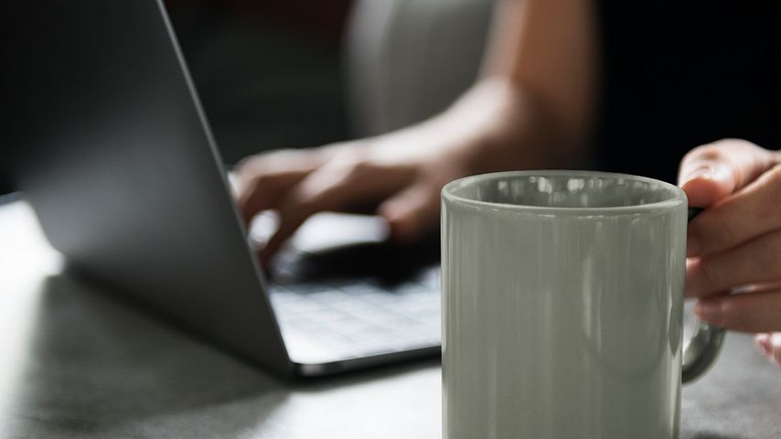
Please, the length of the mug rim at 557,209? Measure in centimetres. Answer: 7.9 cm
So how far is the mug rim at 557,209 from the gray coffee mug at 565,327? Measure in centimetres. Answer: 3.8 cm
